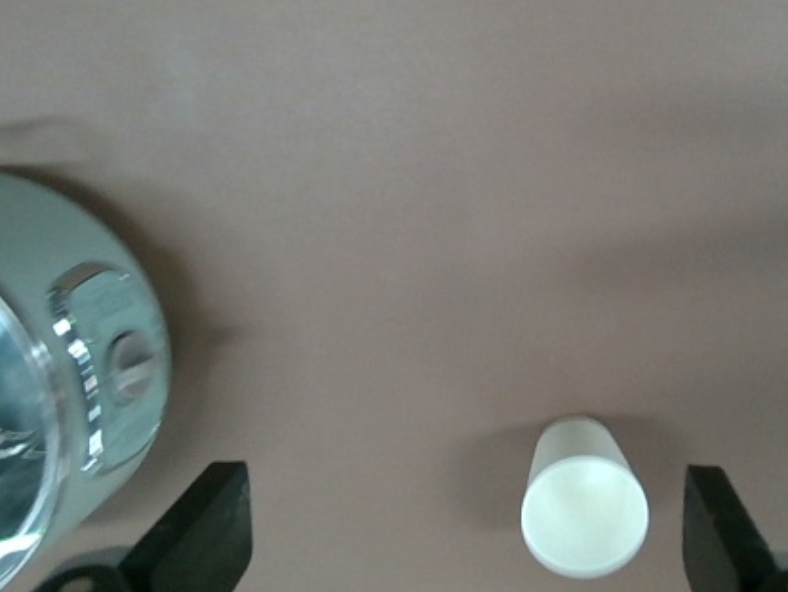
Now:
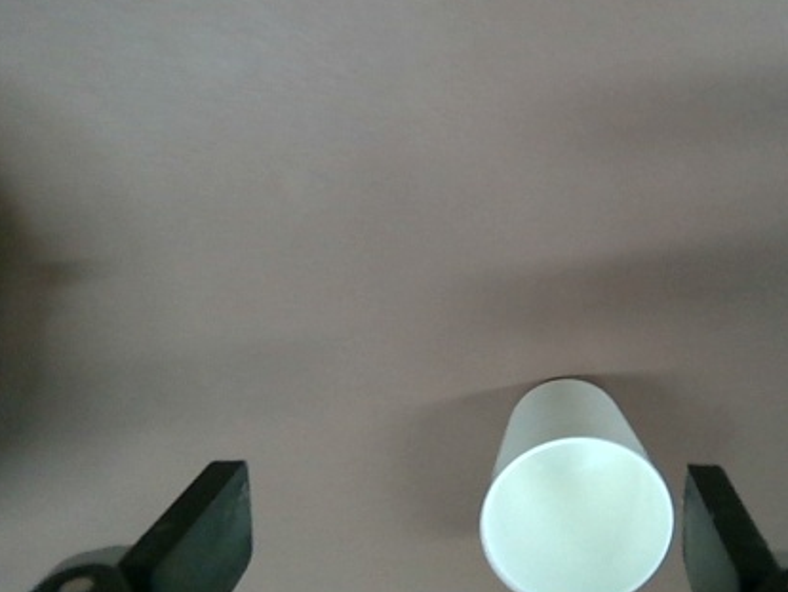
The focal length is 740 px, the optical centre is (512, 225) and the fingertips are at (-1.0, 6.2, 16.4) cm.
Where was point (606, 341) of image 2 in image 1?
[606, 390]
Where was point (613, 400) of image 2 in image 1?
[610, 434]
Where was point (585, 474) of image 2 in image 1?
[588, 487]
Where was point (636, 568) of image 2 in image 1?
[623, 551]
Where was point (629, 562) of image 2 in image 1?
[618, 547]
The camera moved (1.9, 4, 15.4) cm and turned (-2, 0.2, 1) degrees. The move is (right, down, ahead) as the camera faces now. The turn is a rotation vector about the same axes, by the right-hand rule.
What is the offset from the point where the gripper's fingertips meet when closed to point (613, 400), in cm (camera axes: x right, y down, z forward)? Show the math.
Same point in image 1: (610, 434)
Lens distortion: small
Corrected for the turn = (610, 434) rotated by (2, -0.2, -1) degrees = (610, 405)
Shift in y = 405 - 400 = 5 px, too small to triangulate
Depth by eye ~ 36.2 cm
Right of the camera = (x - centre x) * depth / focal length = (613 - 512) * 36.2 / 740 = 4.9 cm
Down from the camera = (y - centre y) * depth / focal length = (400 - 225) * 36.2 / 740 = 8.6 cm
From the fingertips = (right, down, depth) - fingertips = (4.9, 8.6, 36.2) - (-1.0, 6.2, 16.4) = (5.9, 2.4, 19.8) cm
Between the fingers? no
